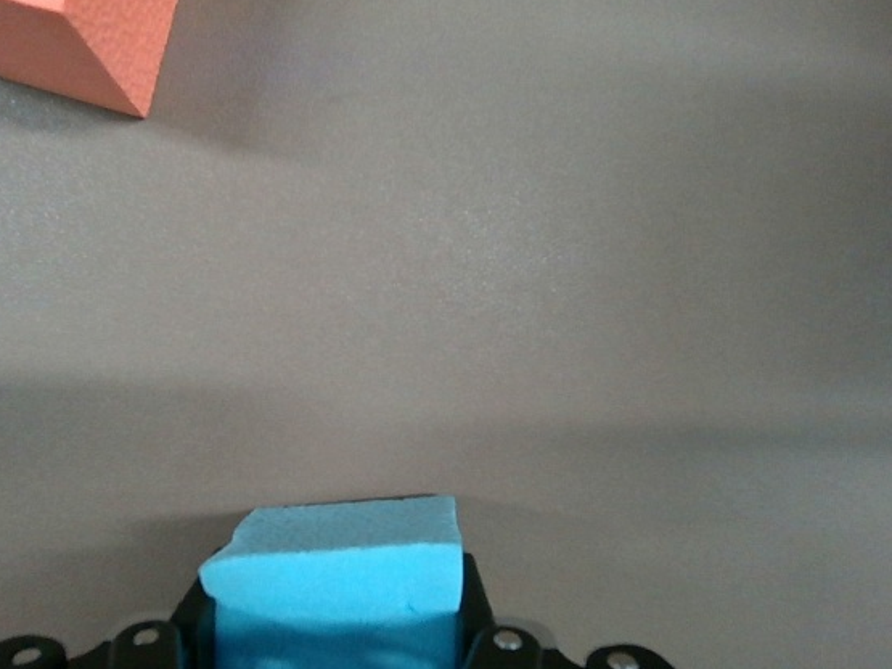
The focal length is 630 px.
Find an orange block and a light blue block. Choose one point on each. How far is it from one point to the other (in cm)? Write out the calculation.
Orange block: pixel (82, 37), depth ~ 12.5 cm
Light blue block: pixel (336, 597), depth ~ 12.4 cm
Offset across the image ~ 12.4 cm
Depth offset = 12.5 - 12.4 = 0.1 cm
Distance = sqrt(offset across the image**2 + depth offset**2) = sqrt(12.4**2 + 0.1**2) = 12.4 cm
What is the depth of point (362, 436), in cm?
18.5
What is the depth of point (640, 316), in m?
0.193
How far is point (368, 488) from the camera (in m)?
0.187
